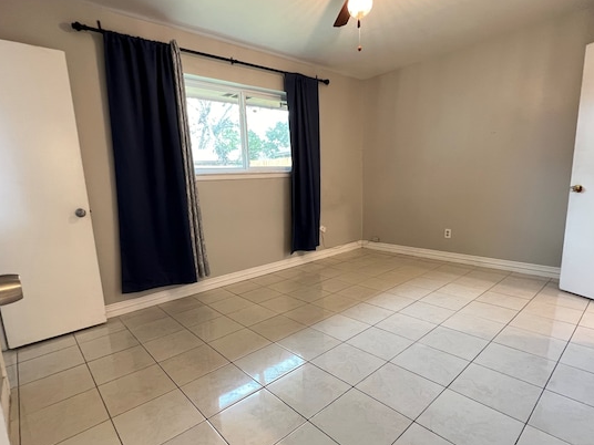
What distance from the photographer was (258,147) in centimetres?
361

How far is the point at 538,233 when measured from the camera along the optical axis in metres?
3.34

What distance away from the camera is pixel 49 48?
2.24 metres

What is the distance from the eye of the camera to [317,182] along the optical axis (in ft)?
13.1

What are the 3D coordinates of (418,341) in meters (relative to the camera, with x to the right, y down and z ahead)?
(0.83, 0.82, 2.13)

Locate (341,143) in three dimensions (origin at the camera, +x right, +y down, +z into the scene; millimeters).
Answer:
(618, -1096, 4466)

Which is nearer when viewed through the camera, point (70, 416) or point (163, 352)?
point (70, 416)

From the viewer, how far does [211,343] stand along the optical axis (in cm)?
215

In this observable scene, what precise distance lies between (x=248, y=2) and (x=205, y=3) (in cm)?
34

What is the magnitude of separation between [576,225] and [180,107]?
11.7ft

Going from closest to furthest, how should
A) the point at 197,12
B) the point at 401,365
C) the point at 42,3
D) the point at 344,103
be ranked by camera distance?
the point at 401,365 < the point at 42,3 < the point at 197,12 < the point at 344,103

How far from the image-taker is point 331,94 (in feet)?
13.9

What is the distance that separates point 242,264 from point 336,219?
5.34 feet

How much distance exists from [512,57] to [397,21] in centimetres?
137

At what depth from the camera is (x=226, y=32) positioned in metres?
3.01

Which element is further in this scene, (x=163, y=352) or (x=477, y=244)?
(x=477, y=244)

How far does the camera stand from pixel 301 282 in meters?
3.40

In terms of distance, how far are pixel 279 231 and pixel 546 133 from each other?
2.91 meters

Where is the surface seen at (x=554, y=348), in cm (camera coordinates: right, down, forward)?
(163, 80, 200)

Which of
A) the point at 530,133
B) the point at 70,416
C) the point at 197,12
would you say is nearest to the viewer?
the point at 70,416

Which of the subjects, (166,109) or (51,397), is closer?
(51,397)

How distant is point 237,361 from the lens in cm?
193

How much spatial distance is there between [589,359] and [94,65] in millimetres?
3927
